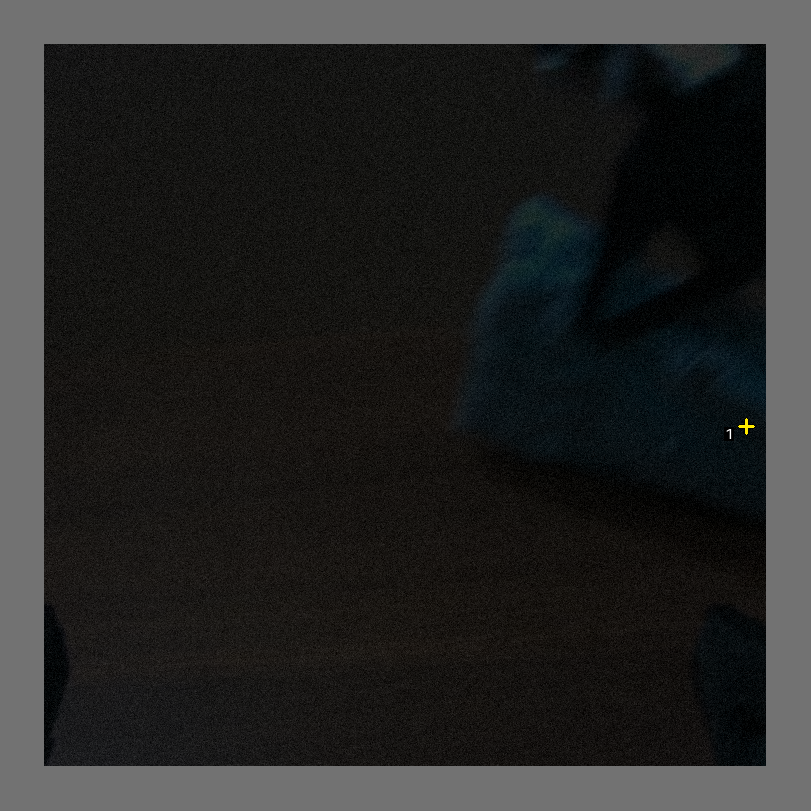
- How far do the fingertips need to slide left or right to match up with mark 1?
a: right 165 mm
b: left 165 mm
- a
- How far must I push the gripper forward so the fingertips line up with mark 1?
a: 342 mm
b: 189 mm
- b
